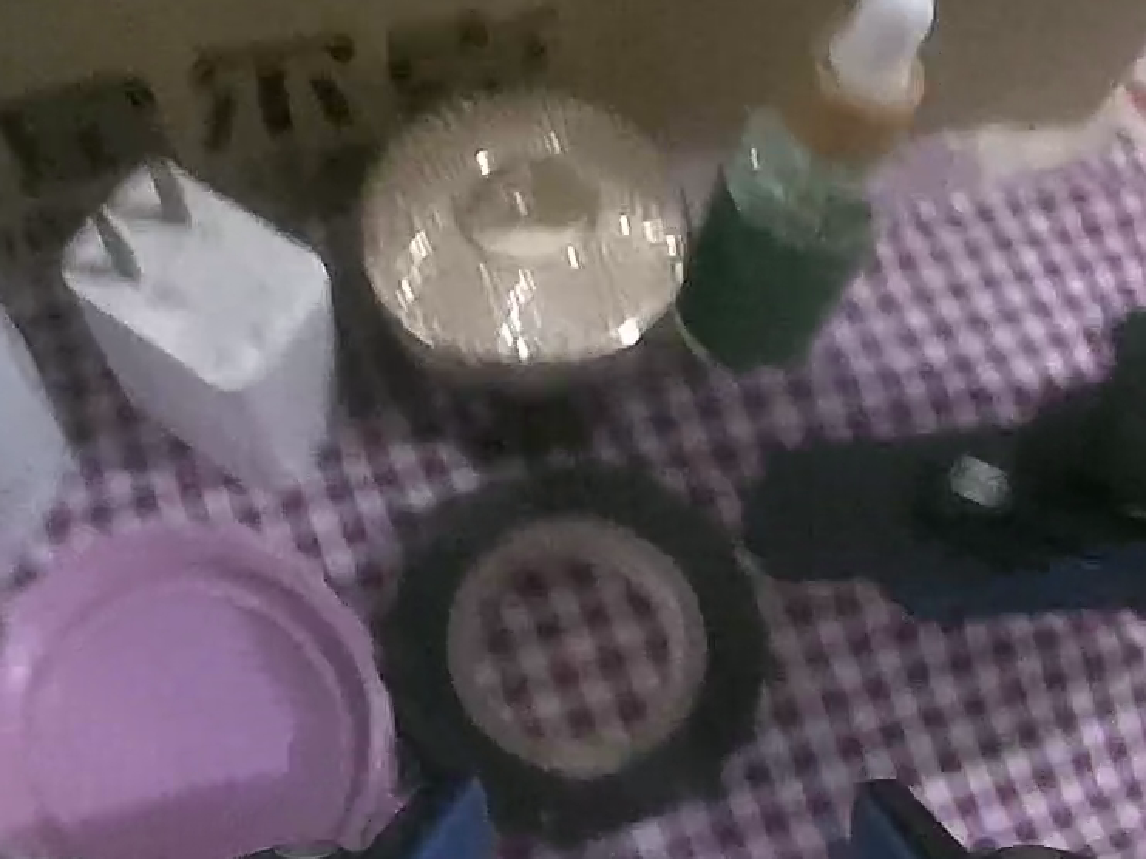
If the black tape roll got shoved toward the pink lid, would it move to the right from the camera's view? Answer: No.
Which direction, left or right, would you tug the pink lid to get it farther from the middle of the image? Answer: Left.
